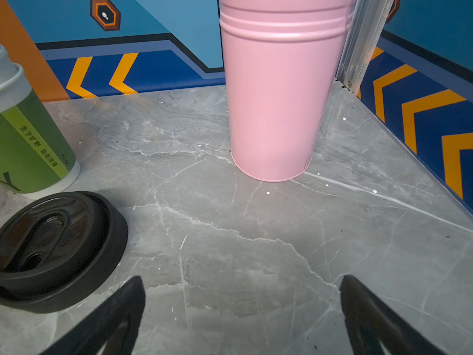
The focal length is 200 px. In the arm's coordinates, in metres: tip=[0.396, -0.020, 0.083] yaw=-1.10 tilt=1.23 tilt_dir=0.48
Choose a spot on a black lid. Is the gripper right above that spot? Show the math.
Black lid: at (56, 249)
Spot straight below the gripper: (246, 319)
Error right in the picture ≈ -0.140 m
Error up in the picture ≈ 0.034 m
Picture right, in the arm's axes = (cos(yaw), sin(yaw)) = (cos(-1.10), sin(-1.10)) = (0.454, -0.891)
Picture up, in the arm's axes = (-sin(yaw), cos(yaw)) = (0.891, 0.454)
Move = error right * picture right + error up * picture up = -0.140 * (0.454, -0.891) + 0.034 * (0.891, 0.454) = (-0.033, 0.140) m
Target = tip + move = (0.396, -0.020) + (-0.033, 0.140) = (0.363, 0.120) m
Length of the move = sqrt((-0.033)^2 + 0.140^2) = 0.144 m
Lined up (within 0.02 m)? 0.144 >= 0.02, so no
